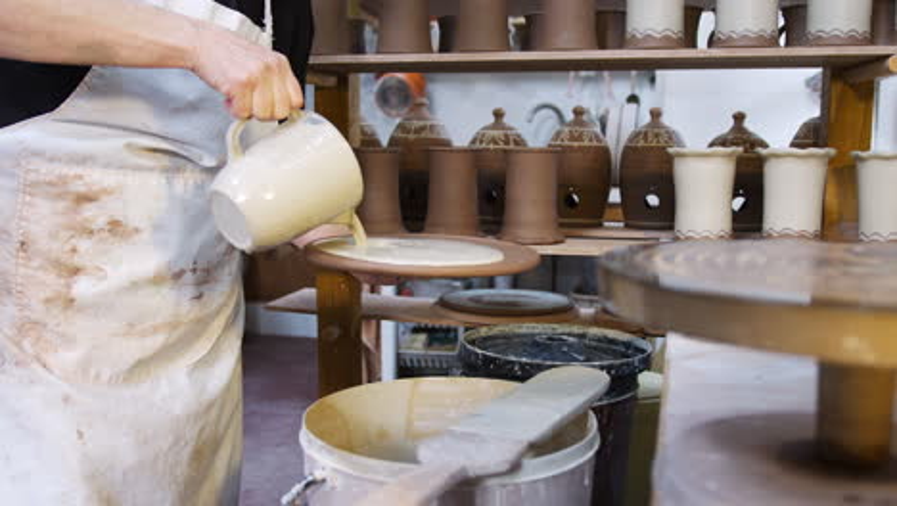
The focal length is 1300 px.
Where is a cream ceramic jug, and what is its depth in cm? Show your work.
Pixel: (286, 184)
Endpoints: (215, 217), (351, 152)
Size in the image = √((351 - 215)² + (217 - 152)²) = 151 px
Real size ≈ 15.8 cm
Depth = focal length × real size / size in the image = 1300 × 15.8 / 151 = 136.0 cm
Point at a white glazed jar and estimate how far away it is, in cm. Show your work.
Pixel: (794, 192)
Endpoints: (788, 236), (800, 150)
Size in the image = √((800 - 788)² + (236 - 150)²) = 87 px
Real size ≈ 12.5 cm
Depth = focal length × real size / size in the image = 1300 × 12.5 / 87 = 186.8 cm
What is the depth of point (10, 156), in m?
1.393
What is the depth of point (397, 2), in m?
2.009
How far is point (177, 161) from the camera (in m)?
1.487
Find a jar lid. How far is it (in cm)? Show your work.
Pixel: (418, 125)
Endpoints: (390, 137), (441, 123)
Size in the image = √((441 - 390)² + (137 - 123)²) = 53 px
Real size ≈ 9.0 cm
Depth = focal length × real size / size in the image = 1300 × 9.0 / 53 = 220.8 cm
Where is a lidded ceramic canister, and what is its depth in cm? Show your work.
Pixel: (416, 160)
Endpoints: (413, 230), (422, 98)
Size in the image = √((422 - 413)² + (230 - 98)²) = 132 px
Real size ≈ 21.9 cm
Depth = focal length × real size / size in the image = 1300 × 21.9 / 132 = 215.7 cm
